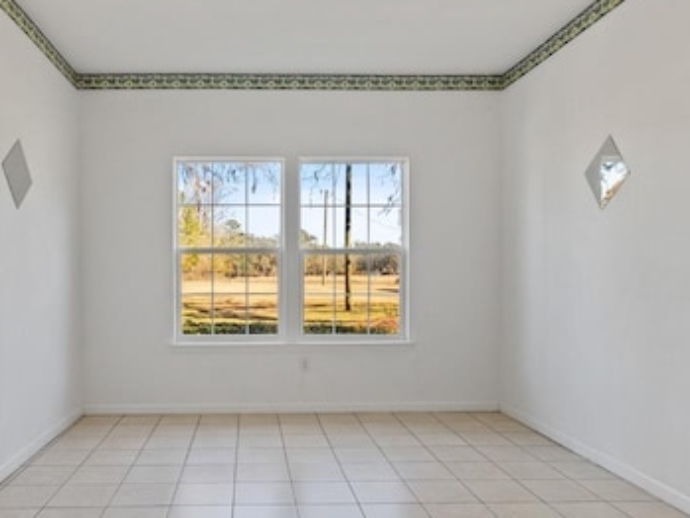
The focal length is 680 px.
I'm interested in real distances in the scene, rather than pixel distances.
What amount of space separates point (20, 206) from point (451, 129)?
11.2 feet

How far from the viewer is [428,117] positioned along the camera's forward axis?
18.6 feet

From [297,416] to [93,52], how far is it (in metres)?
3.14

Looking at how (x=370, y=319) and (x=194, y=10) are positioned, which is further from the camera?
(x=370, y=319)

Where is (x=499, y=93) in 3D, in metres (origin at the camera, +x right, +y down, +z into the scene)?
(1.22, -1.33, 5.74)

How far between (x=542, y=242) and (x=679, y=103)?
5.36ft

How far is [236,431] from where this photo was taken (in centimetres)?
480

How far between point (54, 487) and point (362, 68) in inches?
146

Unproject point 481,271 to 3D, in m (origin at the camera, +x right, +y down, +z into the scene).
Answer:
(1.09, 0.11, 5.72)

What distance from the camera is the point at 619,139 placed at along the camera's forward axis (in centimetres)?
402

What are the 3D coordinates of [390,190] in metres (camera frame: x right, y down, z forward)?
(0.36, -0.56, 5.72)

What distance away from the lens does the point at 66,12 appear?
3985 millimetres

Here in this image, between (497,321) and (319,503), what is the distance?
2.81m

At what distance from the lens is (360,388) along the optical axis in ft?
18.3

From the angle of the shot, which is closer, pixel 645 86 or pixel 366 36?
pixel 645 86

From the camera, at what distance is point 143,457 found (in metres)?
4.10

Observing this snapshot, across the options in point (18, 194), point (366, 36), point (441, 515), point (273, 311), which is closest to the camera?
point (441, 515)

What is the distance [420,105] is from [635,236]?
2329 millimetres

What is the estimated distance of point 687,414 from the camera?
343 cm

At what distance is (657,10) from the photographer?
12.1 ft

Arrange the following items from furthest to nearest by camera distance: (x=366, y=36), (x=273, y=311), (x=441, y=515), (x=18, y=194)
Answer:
(x=273, y=311), (x=366, y=36), (x=18, y=194), (x=441, y=515)

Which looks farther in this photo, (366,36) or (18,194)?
(366,36)

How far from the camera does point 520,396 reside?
5.33 meters
